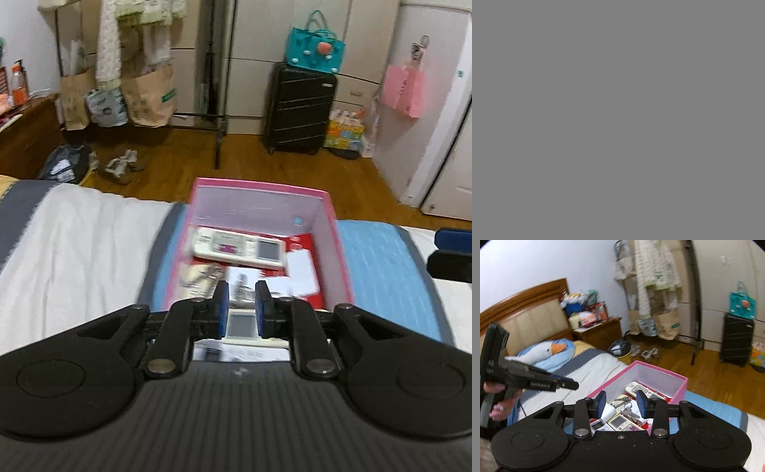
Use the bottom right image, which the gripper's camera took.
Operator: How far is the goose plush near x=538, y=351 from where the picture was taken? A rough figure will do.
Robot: around 74 cm
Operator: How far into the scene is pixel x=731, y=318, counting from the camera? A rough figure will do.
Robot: around 87 cm
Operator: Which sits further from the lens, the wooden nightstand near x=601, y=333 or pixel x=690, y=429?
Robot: the wooden nightstand near x=601, y=333
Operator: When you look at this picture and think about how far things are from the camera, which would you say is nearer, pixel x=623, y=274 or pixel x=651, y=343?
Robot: pixel x=623, y=274
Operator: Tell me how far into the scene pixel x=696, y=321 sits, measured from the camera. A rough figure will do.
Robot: around 149 cm
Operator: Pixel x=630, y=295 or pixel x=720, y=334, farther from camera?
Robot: pixel x=630, y=295
